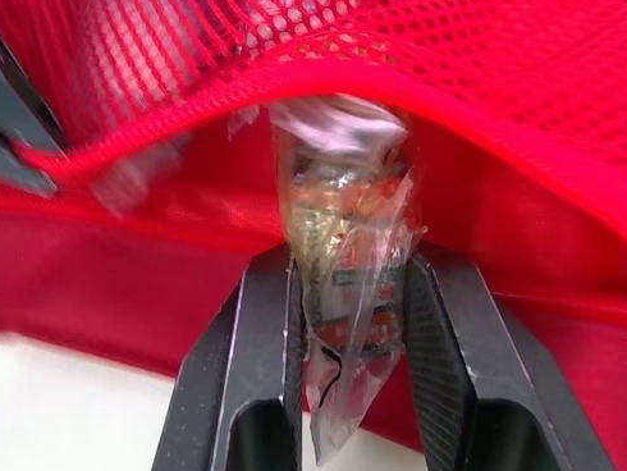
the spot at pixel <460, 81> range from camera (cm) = 9
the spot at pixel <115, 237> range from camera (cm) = 11
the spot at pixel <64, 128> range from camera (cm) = 10
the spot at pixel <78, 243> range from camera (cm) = 11
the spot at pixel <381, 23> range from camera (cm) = 9
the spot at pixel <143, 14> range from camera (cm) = 10
